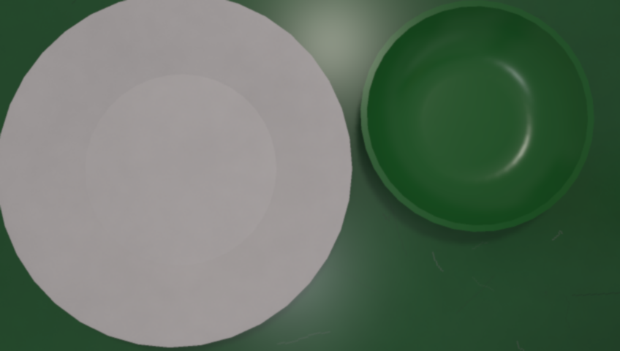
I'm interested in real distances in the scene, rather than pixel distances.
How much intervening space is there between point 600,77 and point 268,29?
17.3 centimetres

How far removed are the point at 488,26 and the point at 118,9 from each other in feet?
0.602

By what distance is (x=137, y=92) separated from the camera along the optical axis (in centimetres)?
29.2

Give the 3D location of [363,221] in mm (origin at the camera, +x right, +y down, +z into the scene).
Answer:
(28, 24, 292)

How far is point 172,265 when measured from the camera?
0.287 metres

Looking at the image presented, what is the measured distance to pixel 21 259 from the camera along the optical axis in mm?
274

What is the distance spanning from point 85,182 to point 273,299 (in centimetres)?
11.3

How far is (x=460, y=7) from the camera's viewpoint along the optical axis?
277 mm

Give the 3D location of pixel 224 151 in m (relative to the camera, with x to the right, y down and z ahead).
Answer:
(-0.044, -0.012, 0.290)

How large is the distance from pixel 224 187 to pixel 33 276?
100mm

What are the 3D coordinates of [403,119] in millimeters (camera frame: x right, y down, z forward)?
(48, -29, 291)

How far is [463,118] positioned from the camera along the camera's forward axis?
0.955ft

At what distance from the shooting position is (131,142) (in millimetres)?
291

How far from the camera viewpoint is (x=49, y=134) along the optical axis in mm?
283

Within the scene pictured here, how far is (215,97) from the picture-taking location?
292 mm

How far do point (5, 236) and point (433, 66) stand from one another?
0.236 m

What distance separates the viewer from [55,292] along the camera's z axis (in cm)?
27.3

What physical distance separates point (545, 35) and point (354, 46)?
9.3cm
